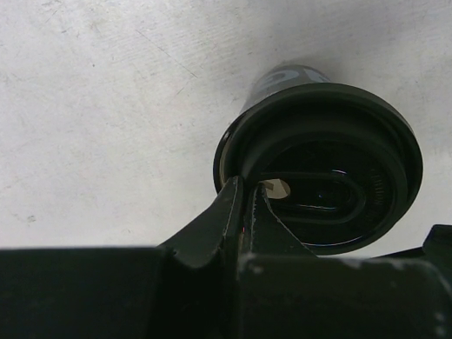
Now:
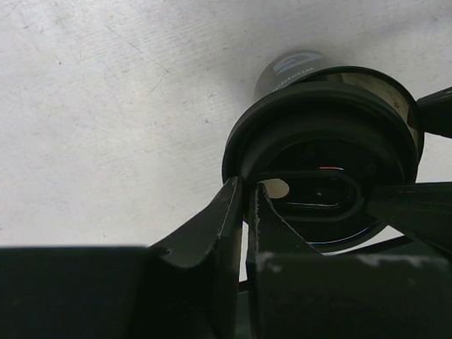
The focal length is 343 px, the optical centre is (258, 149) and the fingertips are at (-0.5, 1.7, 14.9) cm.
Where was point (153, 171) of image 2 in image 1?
[177, 171]
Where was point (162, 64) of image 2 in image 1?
[189, 68]
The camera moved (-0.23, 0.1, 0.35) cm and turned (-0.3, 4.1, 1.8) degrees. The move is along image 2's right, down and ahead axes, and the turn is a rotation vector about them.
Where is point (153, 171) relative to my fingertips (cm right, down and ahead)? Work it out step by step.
Same point in image 1: (177, 171)
Lens distortion: small
Corrected for the turn = (177, 171) rotated by (0.3, -4.1, -1.8) degrees = (151, 173)
Parallax in x = 151 - 153 = -2 px, too small to triangulate
Estimated depth ≈ 26.5 cm
Right of the camera = (x - centre x) * depth / focal length = (153 - 258) * 26.5 / 343 = -8.1 cm
Down from the camera = (y - centre y) * depth / focal length = (171 - 149) * 26.5 / 343 = 1.7 cm
Offset = (right, down, depth) - fingertips = (-8.1, 1.7, 26.5) - (-0.5, 1.7, 14.9) = (-7.6, 0.0, 11.6) cm
If I closed now, would that point be between the fingertips? no
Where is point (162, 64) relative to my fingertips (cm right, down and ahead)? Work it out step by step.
Same point in image 1: (189, 68)
Lens distortion: small
Corrected for the turn = (189, 68) rotated by (0.3, -4.1, -1.8) degrees = (160, 67)
Parallax in y = 67 - 64 = 3 px, too small to triangulate
Estimated depth ≈ 22.6 cm
Right of the camera = (x - centre x) * depth / focal length = (162 - 258) * 22.6 / 343 = -6.3 cm
Down from the camera = (y - centre y) * depth / focal length = (64 - 149) * 22.6 / 343 = -5.6 cm
Offset = (right, down, depth) - fingertips = (-6.3, -5.6, 22.6) - (-0.5, 1.7, 14.9) = (-5.8, -7.3, 7.7) cm
If I closed now, would that point be between the fingertips? no
